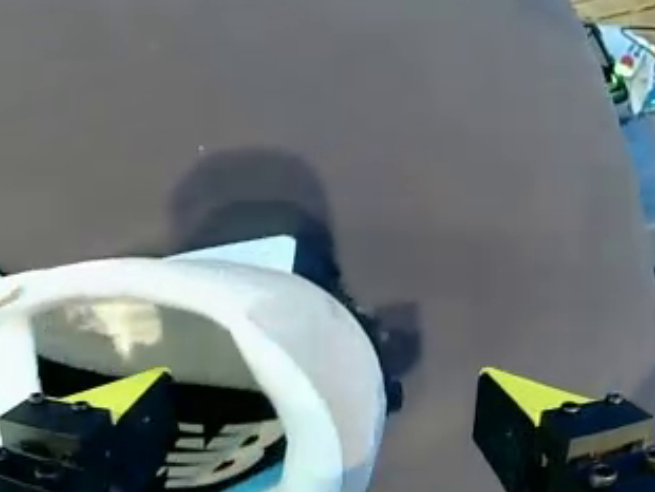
Input: Can you tell how far the point at <241, 476> is from the camera?
Output: 11.5 cm
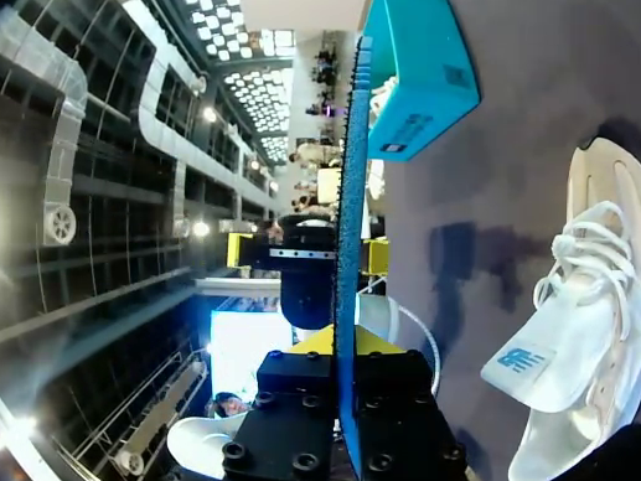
Input: Can you tell how far the point at <212, 269> is from the camera?
Output: 797.0 cm
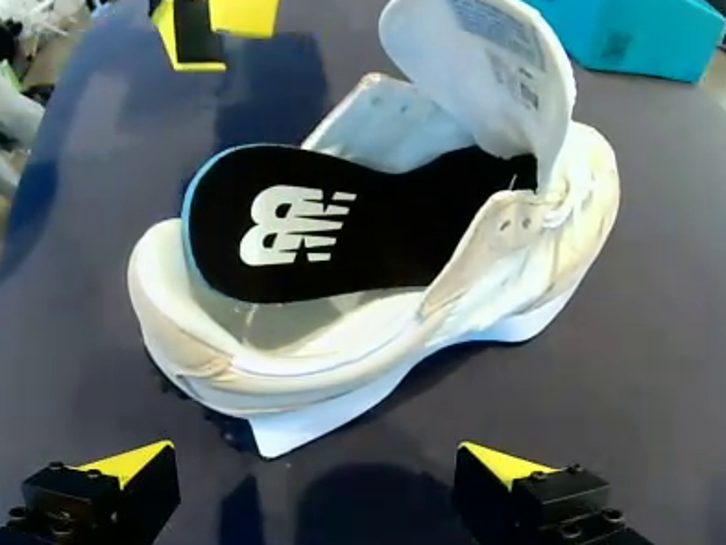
Input: Can you tell how far the point at <98, 392> is from the camera?
Output: 19.2 cm
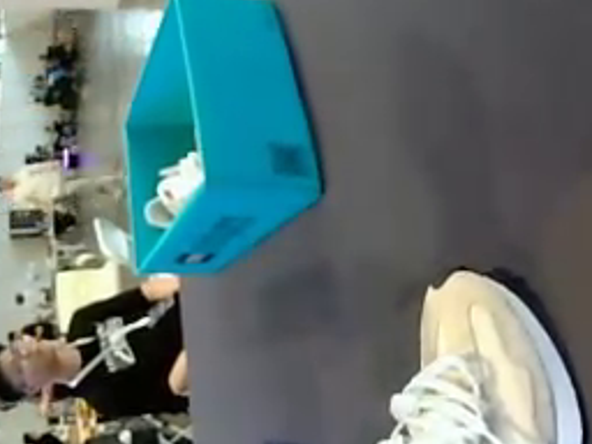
Input: Can you tell how far the point at <163, 262> is from the camera?
Output: 72.1 cm
